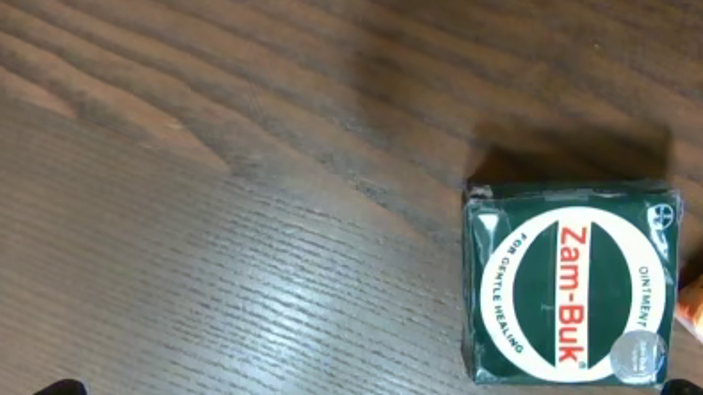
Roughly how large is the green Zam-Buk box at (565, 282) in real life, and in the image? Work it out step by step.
Physical span: about 6.2 cm
Edge pixels: (464, 281), (674, 284)
Apparent span = sqrt((674 - 464)^2 + (284 - 281)^2) = 210 px
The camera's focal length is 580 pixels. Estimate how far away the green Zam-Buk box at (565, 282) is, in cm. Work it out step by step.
Distance = focal length * physical span / apparent span = 580 * 6.2 / 210 = 17.1 cm
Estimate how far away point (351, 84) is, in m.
0.196
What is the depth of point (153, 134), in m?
0.207
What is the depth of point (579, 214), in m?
0.170
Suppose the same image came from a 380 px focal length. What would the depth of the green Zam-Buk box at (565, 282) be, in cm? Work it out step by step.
Distance = focal length * physical span / apparent span = 380 * 6.2 / 210 = 11.2 cm
